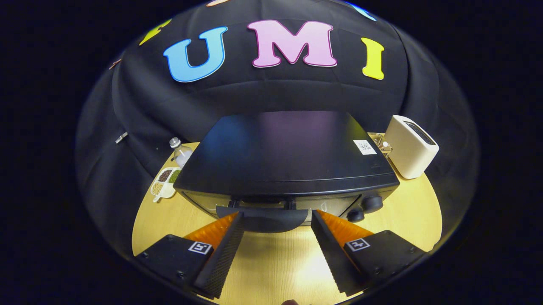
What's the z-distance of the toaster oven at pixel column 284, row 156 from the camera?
18 cm.
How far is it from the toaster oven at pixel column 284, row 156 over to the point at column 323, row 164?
5 cm.
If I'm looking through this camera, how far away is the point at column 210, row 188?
15 cm.
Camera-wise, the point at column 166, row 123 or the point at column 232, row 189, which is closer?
The point at column 232, row 189.
